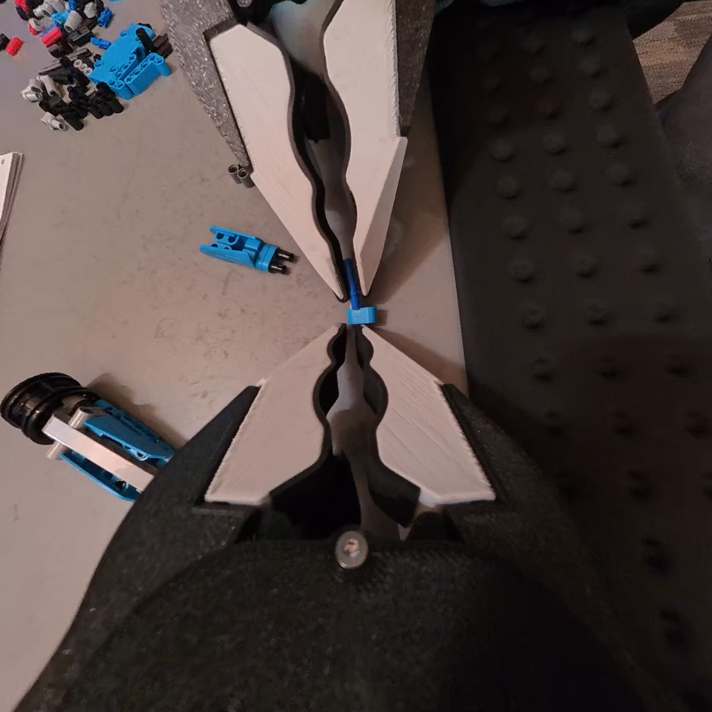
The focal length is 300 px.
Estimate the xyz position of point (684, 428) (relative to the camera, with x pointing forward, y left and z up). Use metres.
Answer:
(0.109, -0.120, -0.026)

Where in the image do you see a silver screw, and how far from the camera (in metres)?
(349, 547), 0.056 metres

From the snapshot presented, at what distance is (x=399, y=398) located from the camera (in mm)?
90

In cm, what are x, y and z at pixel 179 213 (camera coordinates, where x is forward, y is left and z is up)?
(19.1, 11.3, 9.1)

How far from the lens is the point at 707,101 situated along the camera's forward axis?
0.151m

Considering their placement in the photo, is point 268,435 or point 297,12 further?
point 297,12

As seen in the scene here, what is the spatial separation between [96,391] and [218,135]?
0.181 meters

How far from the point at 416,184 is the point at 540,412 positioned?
13.8 centimetres

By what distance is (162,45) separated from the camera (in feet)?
0.742

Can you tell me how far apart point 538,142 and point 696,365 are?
0.390 feet

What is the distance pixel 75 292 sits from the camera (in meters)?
0.187

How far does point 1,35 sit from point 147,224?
0.260 metres

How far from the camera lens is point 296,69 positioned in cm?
11.1

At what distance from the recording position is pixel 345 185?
0.118 meters

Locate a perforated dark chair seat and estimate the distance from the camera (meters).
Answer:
(577, 269), 0.128 meters

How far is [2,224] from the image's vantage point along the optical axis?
20.8 centimetres

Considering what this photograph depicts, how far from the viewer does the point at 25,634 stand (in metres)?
0.143

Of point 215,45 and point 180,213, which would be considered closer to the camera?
point 215,45

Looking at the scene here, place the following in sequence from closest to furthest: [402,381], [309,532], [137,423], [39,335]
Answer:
[402,381] → [309,532] → [137,423] → [39,335]
